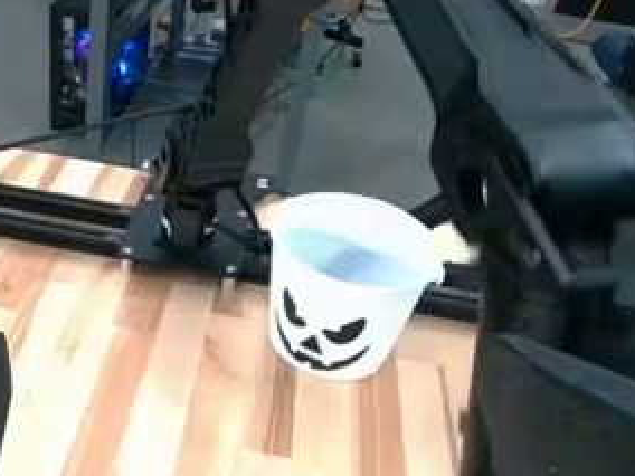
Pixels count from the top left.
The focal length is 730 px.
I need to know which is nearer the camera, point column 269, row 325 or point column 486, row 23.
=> Point column 486, row 23.
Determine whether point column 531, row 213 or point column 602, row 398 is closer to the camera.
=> Point column 602, row 398.
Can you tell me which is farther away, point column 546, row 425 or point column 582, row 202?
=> Point column 582, row 202.
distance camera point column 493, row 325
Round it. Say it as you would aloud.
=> Thirty-two centimetres.
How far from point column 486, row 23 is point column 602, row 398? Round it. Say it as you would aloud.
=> Twenty-nine centimetres.
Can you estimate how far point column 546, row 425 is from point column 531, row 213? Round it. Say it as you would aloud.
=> Twenty-one centimetres.
